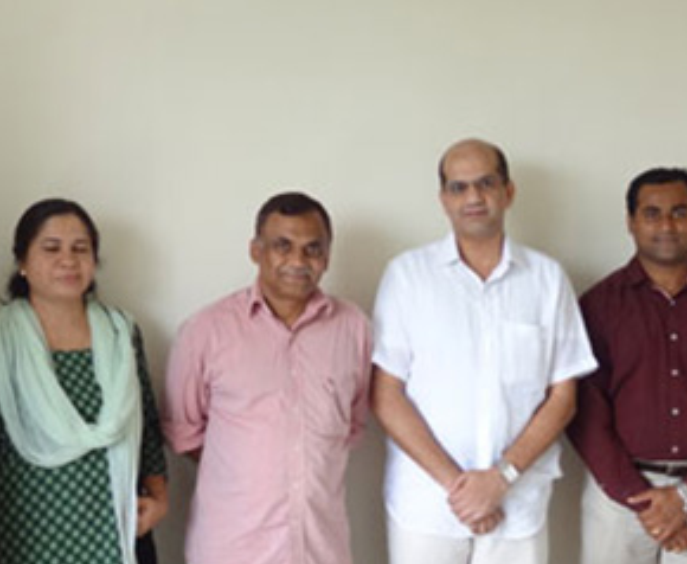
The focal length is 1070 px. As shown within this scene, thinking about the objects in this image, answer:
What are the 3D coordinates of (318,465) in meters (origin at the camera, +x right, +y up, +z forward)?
(-0.05, -0.42, 2.42)

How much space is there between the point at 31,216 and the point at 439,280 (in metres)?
0.95

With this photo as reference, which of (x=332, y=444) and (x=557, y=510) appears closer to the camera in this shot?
(x=332, y=444)

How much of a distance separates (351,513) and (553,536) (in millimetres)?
596

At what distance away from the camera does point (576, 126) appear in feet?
9.71

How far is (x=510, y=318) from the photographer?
2.58 meters

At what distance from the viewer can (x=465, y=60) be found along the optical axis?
2869 millimetres

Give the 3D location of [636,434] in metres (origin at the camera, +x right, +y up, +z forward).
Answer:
(0.74, -0.39, 2.65)

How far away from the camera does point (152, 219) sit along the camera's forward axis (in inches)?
105

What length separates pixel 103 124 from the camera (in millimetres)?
2629

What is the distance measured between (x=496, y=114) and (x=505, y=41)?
201 mm

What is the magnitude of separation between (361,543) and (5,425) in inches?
39.5

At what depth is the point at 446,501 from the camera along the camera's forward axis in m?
2.51

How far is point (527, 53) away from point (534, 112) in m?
0.16

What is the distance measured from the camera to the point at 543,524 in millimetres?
2593

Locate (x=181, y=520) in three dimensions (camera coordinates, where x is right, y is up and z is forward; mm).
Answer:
(-406, -600, 2693)

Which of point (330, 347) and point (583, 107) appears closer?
point (330, 347)

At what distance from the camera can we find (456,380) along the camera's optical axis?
2536 mm

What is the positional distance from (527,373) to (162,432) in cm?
88

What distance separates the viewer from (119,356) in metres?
2.35
